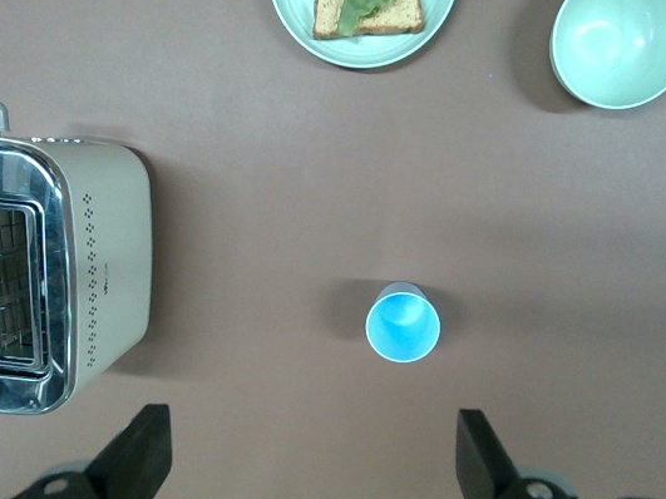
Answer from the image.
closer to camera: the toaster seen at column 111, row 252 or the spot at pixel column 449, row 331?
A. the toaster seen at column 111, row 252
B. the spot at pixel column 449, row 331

A.

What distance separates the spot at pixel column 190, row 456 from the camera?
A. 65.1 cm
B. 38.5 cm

A.

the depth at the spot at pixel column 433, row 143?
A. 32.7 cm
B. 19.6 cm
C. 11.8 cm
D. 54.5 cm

D.

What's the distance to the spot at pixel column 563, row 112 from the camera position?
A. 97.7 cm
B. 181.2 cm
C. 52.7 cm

C.

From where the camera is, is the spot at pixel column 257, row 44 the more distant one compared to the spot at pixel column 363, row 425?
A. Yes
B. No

B.

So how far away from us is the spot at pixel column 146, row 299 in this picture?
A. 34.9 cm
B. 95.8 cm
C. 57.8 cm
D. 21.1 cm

C.

